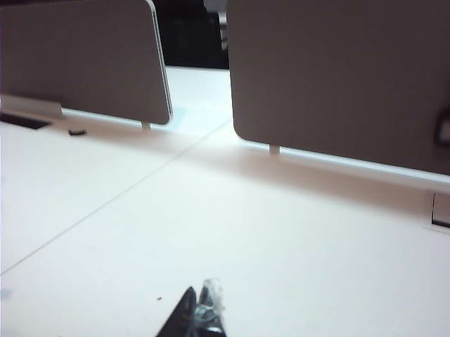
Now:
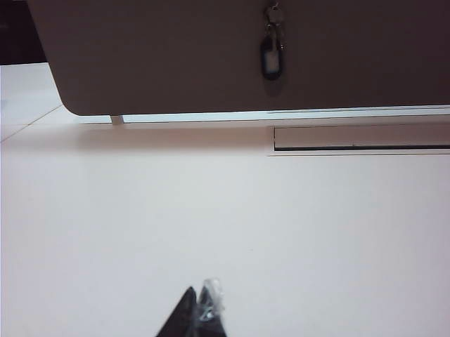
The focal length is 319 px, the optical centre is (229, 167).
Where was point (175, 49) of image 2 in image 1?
[345, 102]
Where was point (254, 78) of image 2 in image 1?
[423, 140]
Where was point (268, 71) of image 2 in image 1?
[441, 138]
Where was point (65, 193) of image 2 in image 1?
[233, 218]
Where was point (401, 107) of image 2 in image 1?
out of view
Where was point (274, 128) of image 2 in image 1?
[434, 193]
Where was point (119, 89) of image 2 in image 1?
[284, 126]
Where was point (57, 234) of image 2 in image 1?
[229, 258]
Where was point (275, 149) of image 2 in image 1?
[433, 221]
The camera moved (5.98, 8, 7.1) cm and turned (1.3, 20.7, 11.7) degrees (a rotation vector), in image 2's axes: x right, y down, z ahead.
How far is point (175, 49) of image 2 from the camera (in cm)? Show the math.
Same point in image 1: (345, 102)
Lens distortion: small
Without the rotation = (345, 102) rotated by (-1.3, -20.7, -11.7) degrees = (212, 103)
Shift in y = 103 − 49 = 54 px
Pixels from centre = 103 − 167 = -64 px
Depth = (focal length × move down − pixels from centre × move ahead) ÷ shift = (319 × 8 − (-64) × 7.1) ÷ 54 = (2552 − (-454.4)) ÷ 54 = 3006.4 ÷ 54 = 55.7 cm
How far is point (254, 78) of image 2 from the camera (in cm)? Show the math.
Same point in image 1: (423, 140)
Lens distortion: small
Without the rotation = (423, 140) rotated by (-1.3, -20.7, -11.7) degrees = (282, 127)
Shift in y = 127 − 78 = 49 px
Pixels from centre = 127 − 167 = -40 px
Depth = (focal length × move down − pixels from centre × move ahead) ÷ shift = (319 × 8 − (-40) × 7.1) ÷ 49 = (2552 − (-284)) ÷ 49 = 2836 ÷ 49 = 57.9 cm
